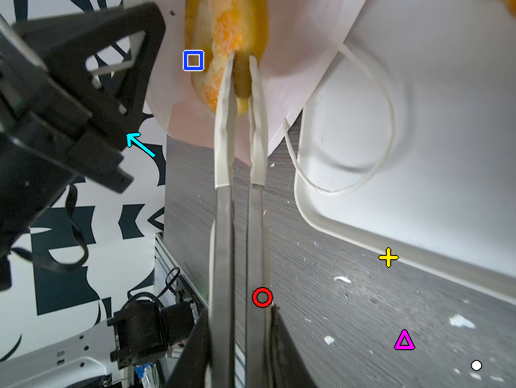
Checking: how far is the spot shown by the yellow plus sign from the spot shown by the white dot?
around 6.9 cm
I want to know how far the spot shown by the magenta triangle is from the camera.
around 16.8 cm
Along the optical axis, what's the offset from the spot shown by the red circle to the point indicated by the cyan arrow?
around 6.9 cm
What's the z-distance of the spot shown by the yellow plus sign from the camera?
around 16.1 cm
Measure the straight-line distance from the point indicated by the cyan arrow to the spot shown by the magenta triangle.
around 24.1 cm
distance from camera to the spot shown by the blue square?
around 16.2 cm
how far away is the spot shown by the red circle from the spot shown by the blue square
around 16.2 cm
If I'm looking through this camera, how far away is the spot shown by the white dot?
around 14.1 cm
